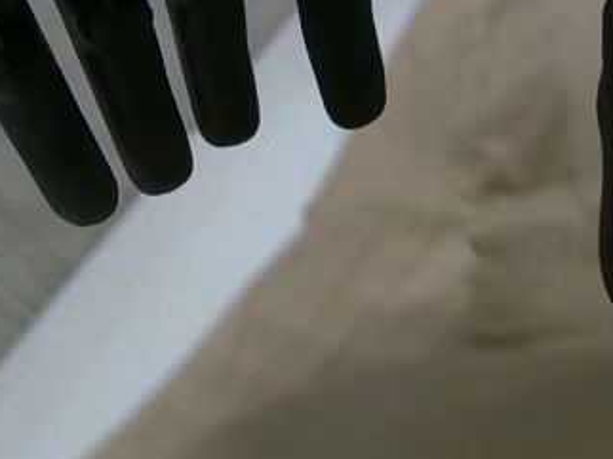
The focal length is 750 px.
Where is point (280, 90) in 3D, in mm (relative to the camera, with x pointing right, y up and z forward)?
(-19, 104, 578)

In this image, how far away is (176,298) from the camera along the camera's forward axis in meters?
0.416

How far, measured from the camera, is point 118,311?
463mm

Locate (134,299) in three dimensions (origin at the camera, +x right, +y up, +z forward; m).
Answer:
(-0.105, -0.044, 0.458)

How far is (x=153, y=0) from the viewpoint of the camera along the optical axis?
65.4cm

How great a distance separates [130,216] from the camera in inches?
23.45

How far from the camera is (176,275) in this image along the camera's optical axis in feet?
1.444

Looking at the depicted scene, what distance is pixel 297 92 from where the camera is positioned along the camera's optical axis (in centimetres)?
54.4

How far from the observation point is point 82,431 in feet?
1.193

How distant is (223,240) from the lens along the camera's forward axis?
434 mm

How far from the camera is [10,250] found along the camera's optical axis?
1.819ft
